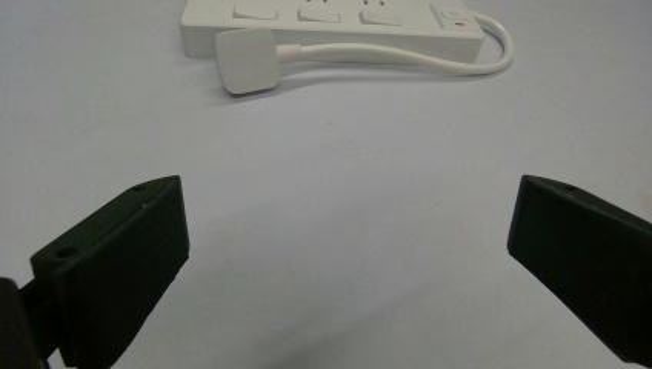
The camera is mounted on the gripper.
Can you tell me if the plug is too wide for a gripper that opens to 9 cm?
=> no
If the power strip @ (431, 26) were picked up and set down at the plug, which way would it have moved across the image: left or right?
=> left
